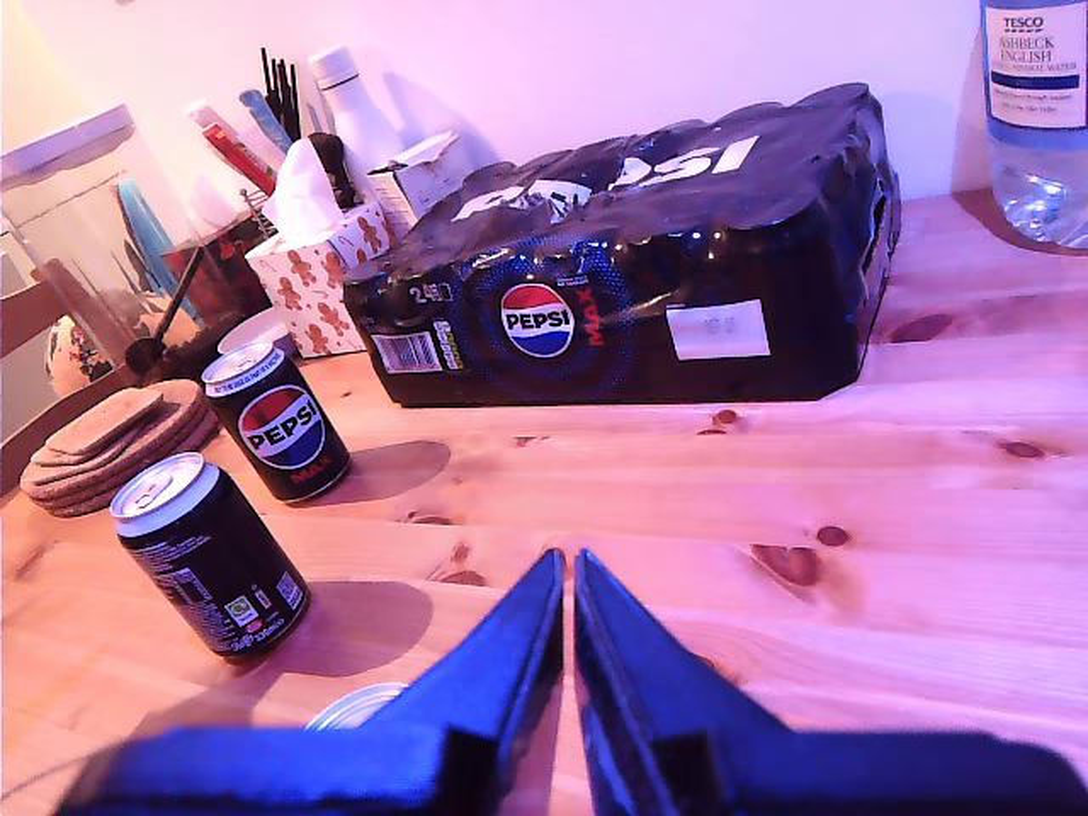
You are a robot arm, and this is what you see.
Grasp planning: width of the can at (x=266, y=407)? Roughly is fine. 6 centimetres
Tell me: the can at (x=266, y=407) or the tissue box at (x=300, y=276), which is nearer the camera? The can
Could you estimate how far the small bowl at (x=262, y=327) is from the camera? Roughly is fine. 92 centimetres
